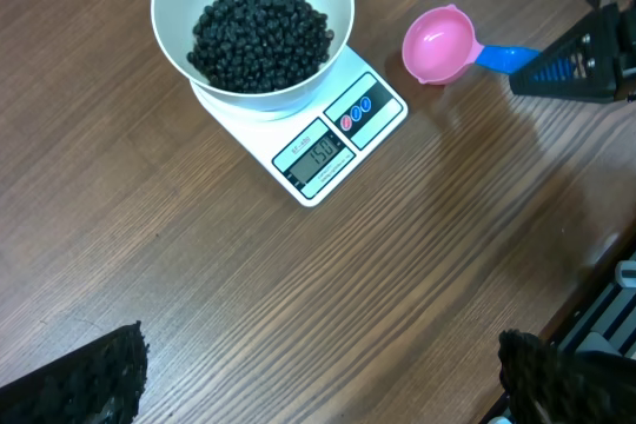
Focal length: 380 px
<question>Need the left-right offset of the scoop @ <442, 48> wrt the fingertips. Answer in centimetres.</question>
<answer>11.3 right</answer>
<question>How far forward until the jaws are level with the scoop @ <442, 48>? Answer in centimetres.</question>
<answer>35.6</answer>
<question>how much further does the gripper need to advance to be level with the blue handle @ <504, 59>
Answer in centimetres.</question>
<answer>31.4</answer>
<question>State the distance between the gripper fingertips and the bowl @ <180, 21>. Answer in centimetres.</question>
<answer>35.1</answer>
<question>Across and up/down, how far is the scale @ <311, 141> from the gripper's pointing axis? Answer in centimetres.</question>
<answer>2.1 left, 3.2 down</answer>
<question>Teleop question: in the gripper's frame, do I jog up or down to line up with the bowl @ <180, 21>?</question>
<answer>up</answer>
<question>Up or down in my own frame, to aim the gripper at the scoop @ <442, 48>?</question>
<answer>up</answer>
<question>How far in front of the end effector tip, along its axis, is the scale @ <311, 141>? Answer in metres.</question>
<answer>0.302</answer>
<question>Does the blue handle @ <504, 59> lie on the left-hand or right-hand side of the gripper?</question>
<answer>right</answer>
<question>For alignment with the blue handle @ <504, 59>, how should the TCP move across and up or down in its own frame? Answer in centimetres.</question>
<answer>16.2 right, 4.5 up</answer>
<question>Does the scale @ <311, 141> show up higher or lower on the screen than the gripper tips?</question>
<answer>higher</answer>
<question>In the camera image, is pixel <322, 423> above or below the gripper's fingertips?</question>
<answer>below</answer>
